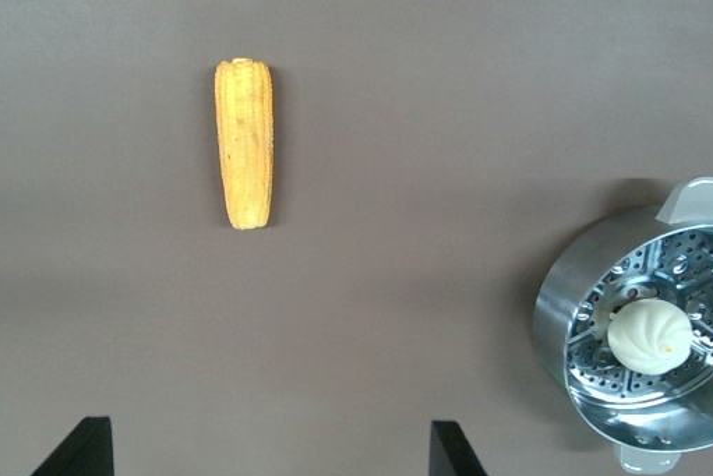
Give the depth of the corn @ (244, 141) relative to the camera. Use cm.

48.2

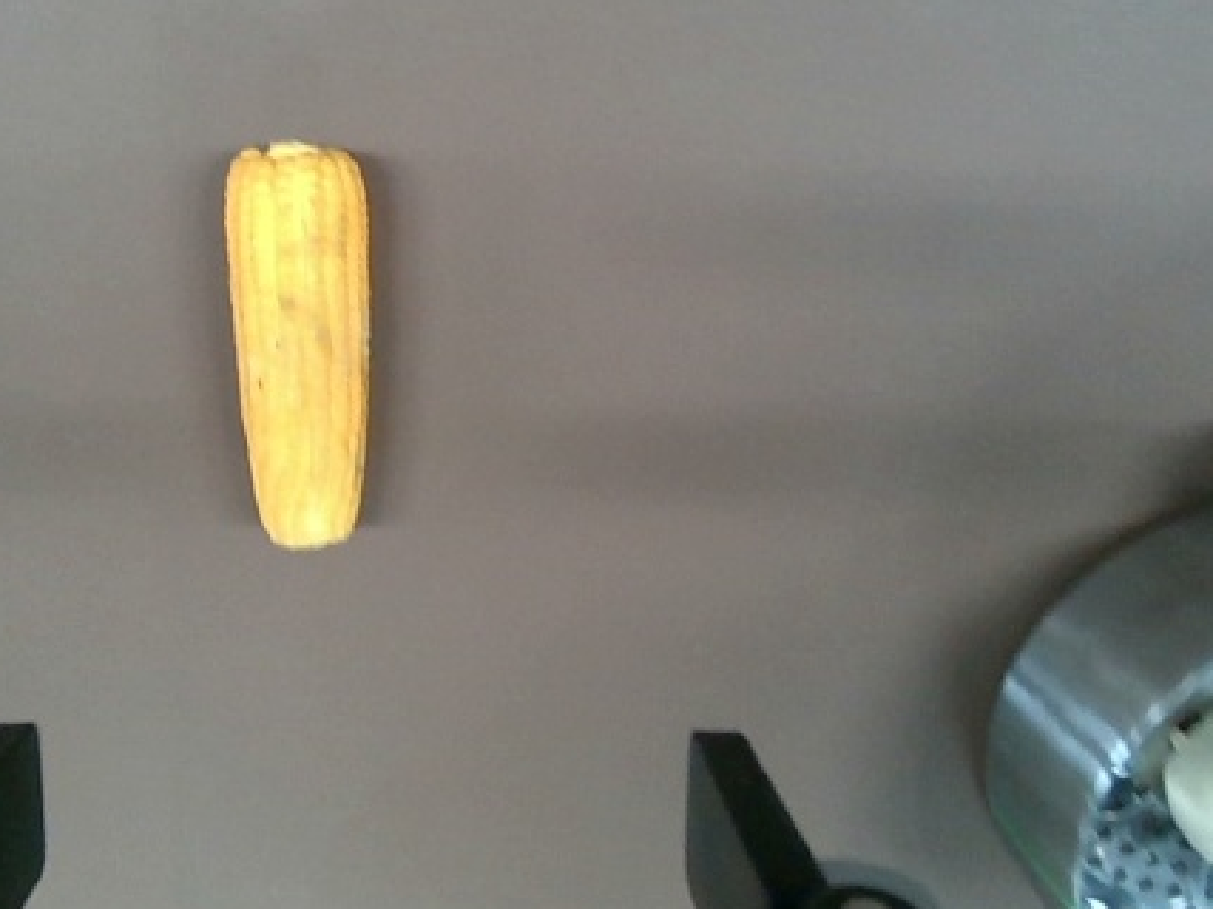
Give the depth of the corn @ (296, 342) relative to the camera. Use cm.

39.4

